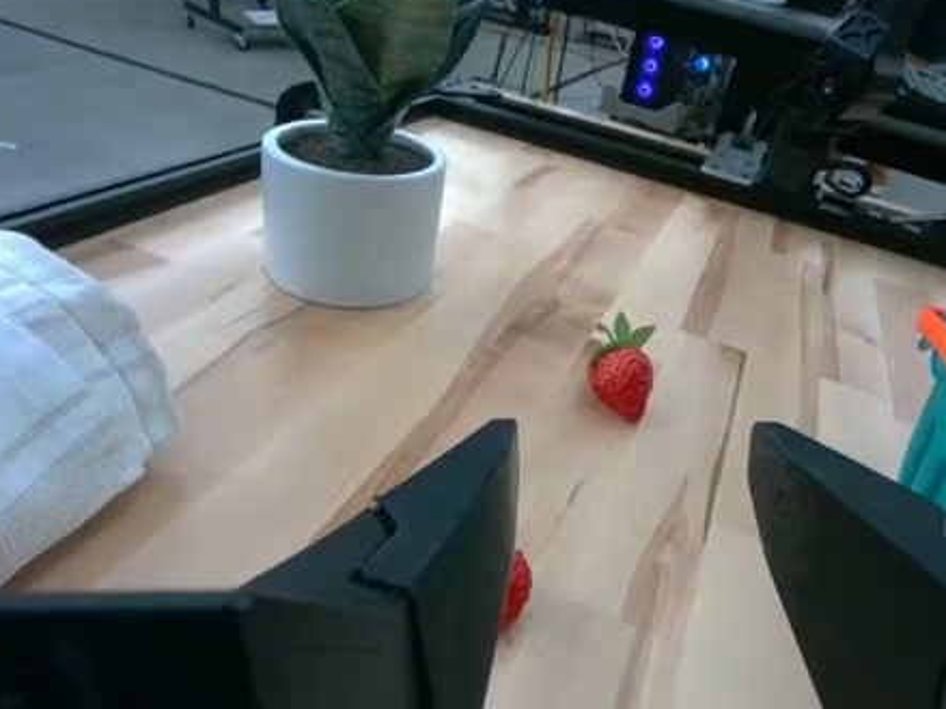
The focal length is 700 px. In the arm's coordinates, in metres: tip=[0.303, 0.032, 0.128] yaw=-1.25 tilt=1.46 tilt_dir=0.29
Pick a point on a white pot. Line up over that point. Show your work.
White pot: at (354, 210)
Where the gripper would land: below the picture
Error right in the picture ≈ -0.118 m
Error up in the picture ≈ 0.283 m
Picture right, in the arm's axes = (cos(yaw), sin(yaw)) = (cos(-1.25), sin(-1.25)) = (0.315, -0.949)
Picture up, in the arm's axes = (-sin(yaw), cos(yaw)) = (0.949, 0.315)
Move = error right · picture right + error up · picture up = -0.118 · (0.315, -0.949) + 0.283 · (0.949, 0.315) = (0.231, 0.201) m
Goal = tip + move = (0.303, 0.032) + (0.231, 0.201) = (0.534, 0.233) m
Distance to move = √(0.231² + 0.201²) = 0.306 m
Already lined up (within 0.02 m)? 0.306 ≥ 0.02, so no
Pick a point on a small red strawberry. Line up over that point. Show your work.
Small red strawberry: at (625, 373)
Where the gripper would land: below the picture
Error right in the picture ≈ 0.045 m
Error up in the picture ≈ 0.236 m
Picture right, in the arm's axes = (cos(yaw), sin(yaw)) = (cos(-1.25), sin(-1.25)) = (0.315, -0.949)
Picture up, in the arm's axes = (-sin(yaw), cos(yaw)) = (0.949, 0.315)
Move = error right · picture right + error up · picture up = 0.045 · (0.315, -0.949) + 0.236 · (0.949, 0.315) = (0.238, 0.032) m
Goal = tip + move = (0.303, 0.032) + (0.238, 0.032) = (0.541, 0.064) m
Distance to move = √(0.238² + 0.032²) = 0.240 m
Already lined up (within 0.02 m)? 0.240 ≥ 0.02, so no
